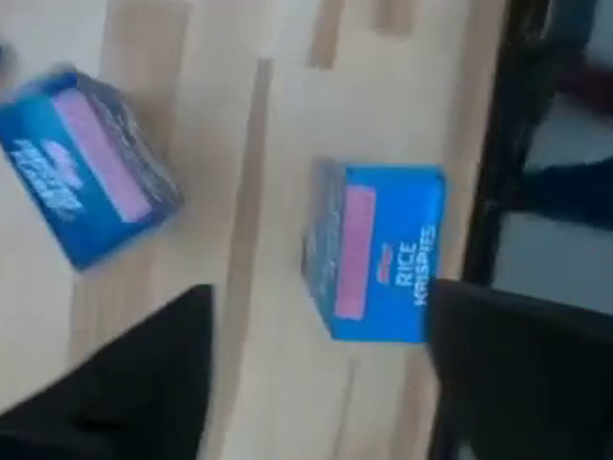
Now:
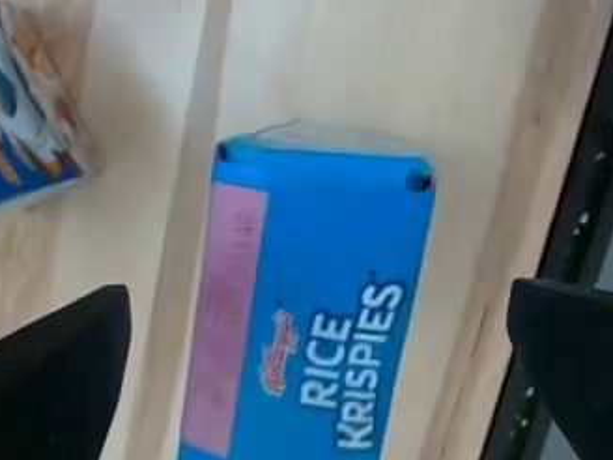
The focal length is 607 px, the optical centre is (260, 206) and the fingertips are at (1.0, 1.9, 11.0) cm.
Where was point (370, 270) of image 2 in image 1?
[422, 219]
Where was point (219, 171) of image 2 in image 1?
[349, 185]
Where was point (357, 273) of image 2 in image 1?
[417, 221]
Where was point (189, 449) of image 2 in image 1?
[340, 320]
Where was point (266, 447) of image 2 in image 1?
[380, 310]
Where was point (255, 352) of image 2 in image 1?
[373, 264]
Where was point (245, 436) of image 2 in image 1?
[370, 306]
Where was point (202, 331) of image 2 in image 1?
[347, 259]
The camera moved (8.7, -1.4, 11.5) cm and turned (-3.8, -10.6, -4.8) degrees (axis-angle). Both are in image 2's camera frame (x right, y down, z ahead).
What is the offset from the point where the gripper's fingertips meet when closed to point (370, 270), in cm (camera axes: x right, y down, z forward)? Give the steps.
In image 1: (422, 219)
Lens distortion: small
Without the rotation = (422, 219) rotated by (3.8, 10.6, 4.8) degrees = (550, 198)
Disparity in x = 550 - 370 = 180 px
Pixels from centre = 550 - 260 = 290 px
Depth = (focal length × move right - pixels from centre × move ahead) / disparity = (607 × 8.7 - 290 × 11.5) / 180 = (5280.9 - 3335) / 180 = 1945.9 / 180 = 10.8 cm
Right of the camera = (x - centre x) × depth / focal length = (370 - 260) × 10.8 / 607 = 2.0 cm
Down from the camera = (y - centre y) × depth / focal length = (270 - 206) × 10.8 / 607 = 1.1 cm
Offset = (right, down, depth) - fingertips = (2.0, 1.1, 10.8) - (1.0, 1.9, 11.0) = (1.0, -0.8, -0.2) cm
Would closing now pinch that exact spot? yes
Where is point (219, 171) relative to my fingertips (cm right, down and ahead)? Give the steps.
In image 1: (349, 185)
Lens distortion: small
Without the rotation = (349, 185) rotated by (3.8, 10.6, 4.8) degrees = (472, 155)
Disparity in x = 472 - 219 = 253 px
Pixels from centre = 472 - 260 = 212 px
Depth = (focal length × move right - pixels from centre × move ahead) / disparity = (607 × 8.7 - 212 × 11.5) / 253 = (5280.9 - 2438) / 253 = 2842.9 / 253 = 11.2 cm
Right of the camera = (x - centre x) × depth / focal length = (219 - 260) × 11.2 / 607 = -0.8 cm
Down from the camera = (y - centre y) × depth / focal length = (171 - 206) × 11.2 / 607 = -0.6 cm
Offset = (right, down, depth) - fingertips = (-0.8, -0.6, 11.2) - (1.0, 1.9, 11.0) = (-1.8, -2.5, 0.2) cm
Would closing now pinch that exact spot? no
